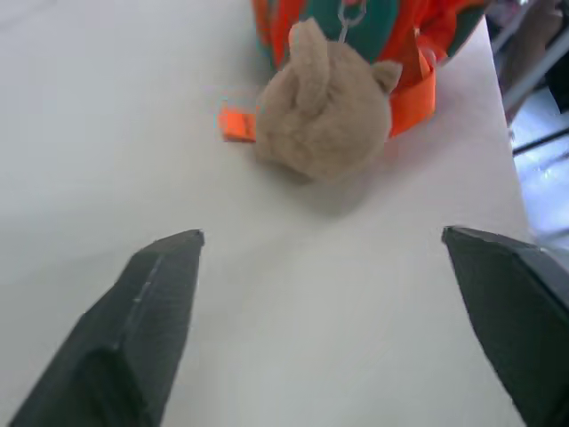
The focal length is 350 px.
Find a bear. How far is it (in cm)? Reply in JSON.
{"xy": [322, 110], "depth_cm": 18.2}
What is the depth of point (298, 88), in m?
0.180
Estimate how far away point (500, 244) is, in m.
0.077
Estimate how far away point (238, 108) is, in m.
0.254
